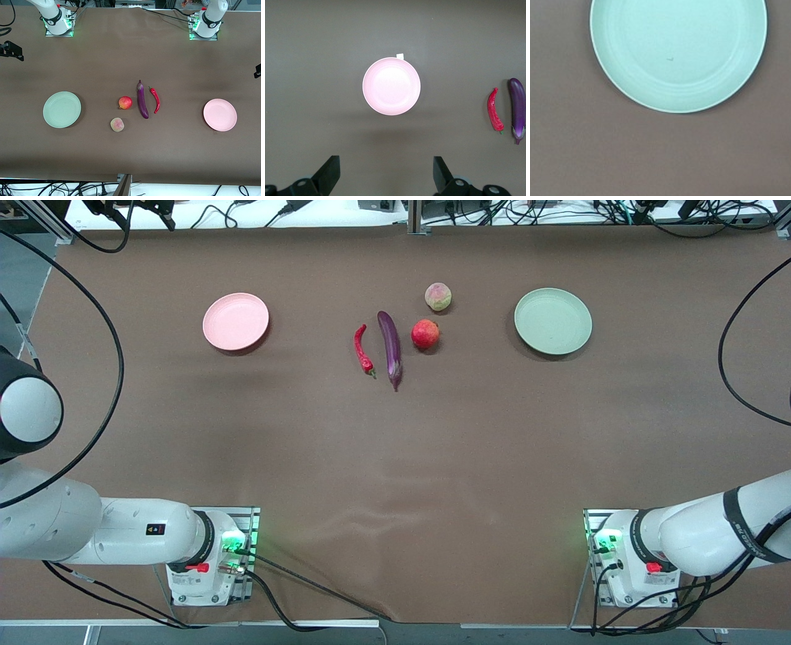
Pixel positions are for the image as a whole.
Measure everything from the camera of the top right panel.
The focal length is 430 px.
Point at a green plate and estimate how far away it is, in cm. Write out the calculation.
Location: (677, 22)
Endpoints: (590, 22), (767, 22)
Size in pixels = 767 - 590 = 177 px
True size: about 23.0 cm
Depth = focal length * true size / size in pixels = 430 * 23.0 / 177 = 55.9 cm
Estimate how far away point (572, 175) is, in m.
0.632
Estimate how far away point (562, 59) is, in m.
0.590
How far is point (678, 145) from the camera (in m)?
0.611
